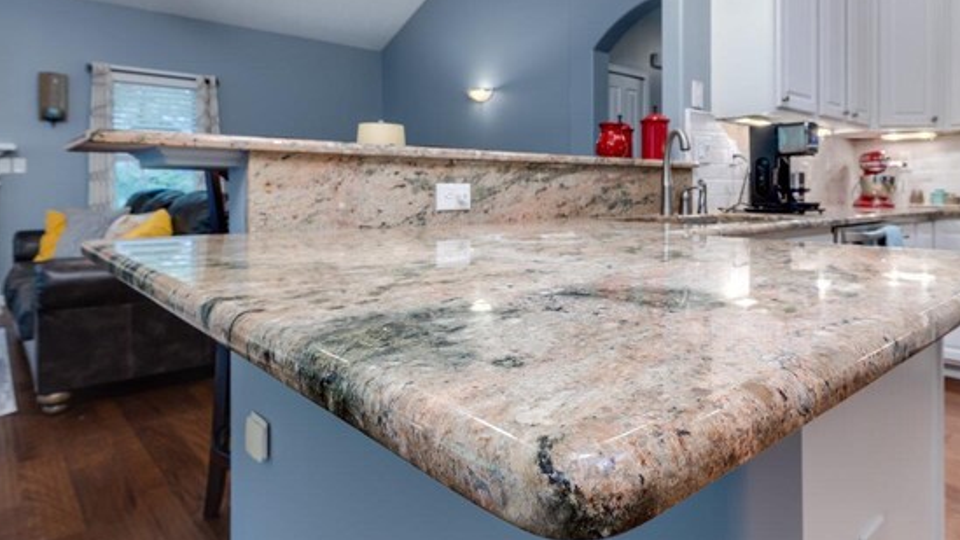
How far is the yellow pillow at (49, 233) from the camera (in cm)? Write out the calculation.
Endpoints: (58, 210), (45, 261)
Real span ≈ 37.0 cm
Apparent span = √((58 − 45)² + (261 − 210)²) = 53 px
Focal length ≈ 620 px
Distance from the camera = focal length × real span ÷ apparent span = 620 × 37.0 ÷ 53 = 432.8 cm
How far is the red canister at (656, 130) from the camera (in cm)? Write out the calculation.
Endpoints: (655, 106), (652, 159)
Real span ≈ 23.2 cm
Apparent span = √((655 − 652)² + (159 − 106)²) = 53 px
Distance from the camera = focal length × real span ÷ apparent span = 620 × 23.2 ÷ 53 = 271.4 cm
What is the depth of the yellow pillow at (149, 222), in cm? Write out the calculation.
Endpoints: (119, 237), (173, 232)
Real span ≈ 28.6 cm
Apparent span = √((173 − 119)² + (237 − 232)²) = 54 px
Distance from the camera = focal length × real span ÷ apparent span = 620 × 28.6 ÷ 54 = 328.4 cm
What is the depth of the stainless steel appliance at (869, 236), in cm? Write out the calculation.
Endpoints: (834, 232), (904, 235)
Real span ≈ 28.2 cm
Apparent span = √((904 − 834)² + (235 − 232)²) = 70 px
Distance from the camera = focal length × real span ÷ apparent span = 620 × 28.2 ÷ 70 = 249.8 cm
